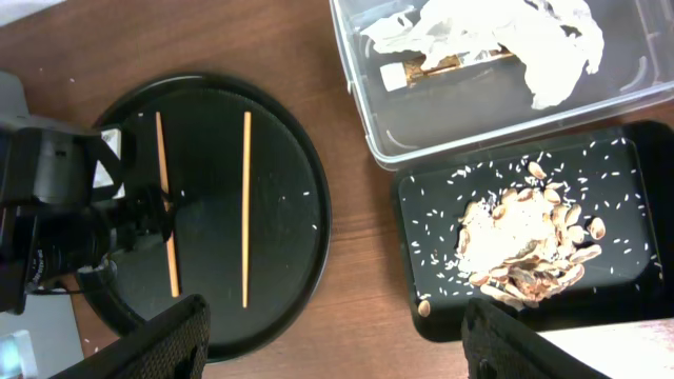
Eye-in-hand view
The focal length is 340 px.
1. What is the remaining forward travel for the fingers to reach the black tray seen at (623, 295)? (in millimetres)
206 millimetres
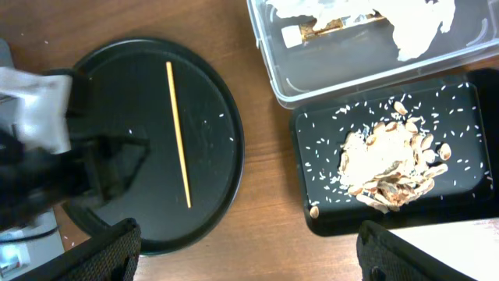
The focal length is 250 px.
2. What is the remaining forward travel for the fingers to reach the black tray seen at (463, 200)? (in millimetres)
215 millimetres
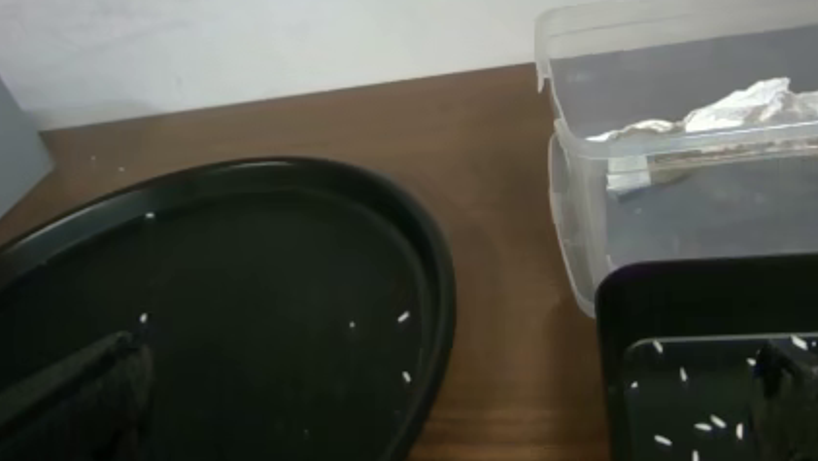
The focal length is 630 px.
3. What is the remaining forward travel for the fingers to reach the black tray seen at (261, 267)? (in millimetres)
259 millimetres
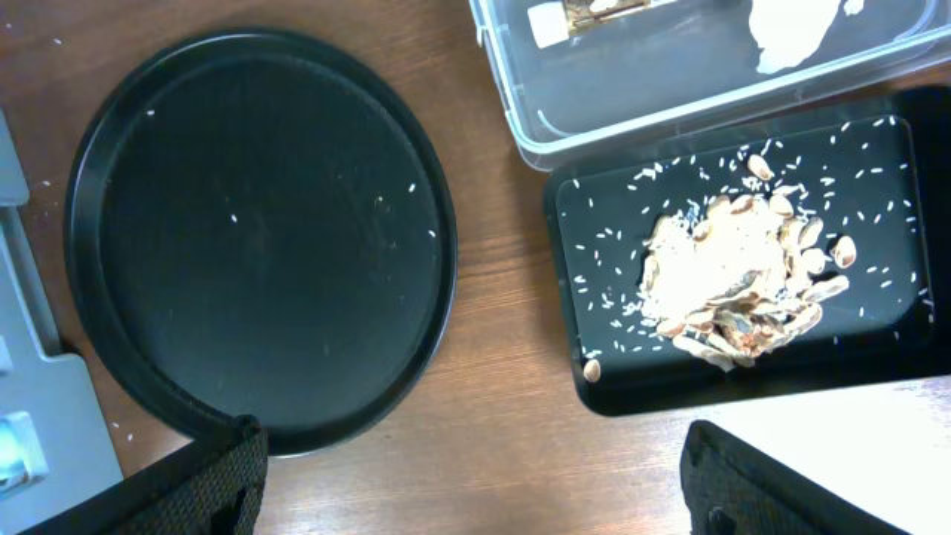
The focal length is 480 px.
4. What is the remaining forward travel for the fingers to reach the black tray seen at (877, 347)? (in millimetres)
224 millimetres
